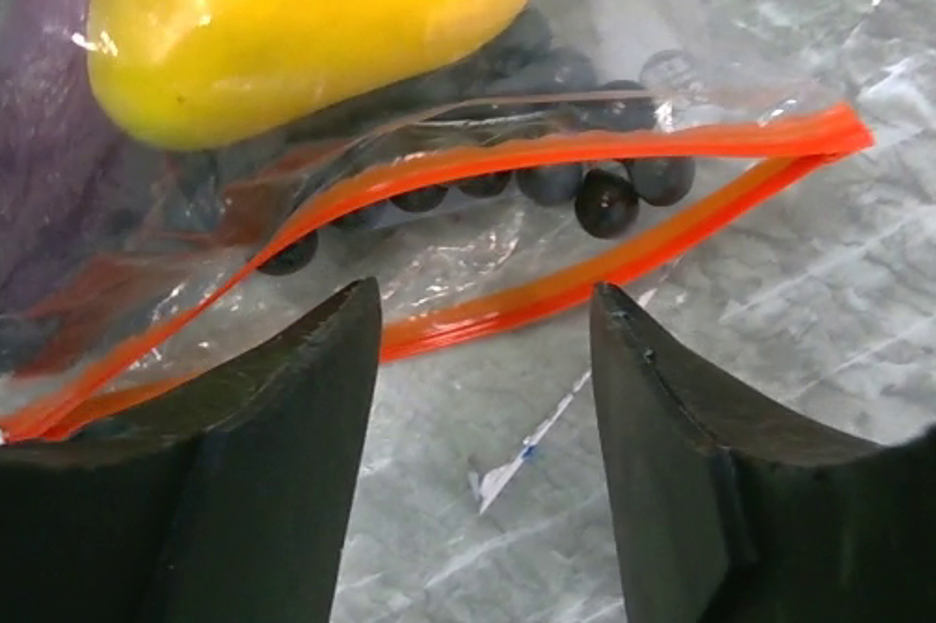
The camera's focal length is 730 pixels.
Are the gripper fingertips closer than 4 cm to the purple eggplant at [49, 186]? No.
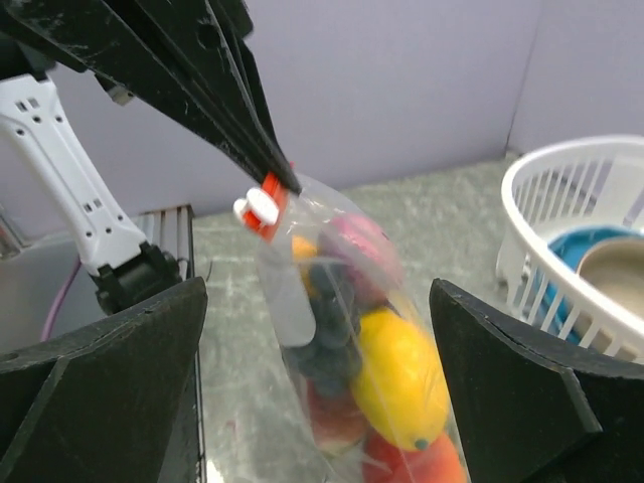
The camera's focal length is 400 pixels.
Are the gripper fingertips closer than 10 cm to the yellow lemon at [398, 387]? Yes.
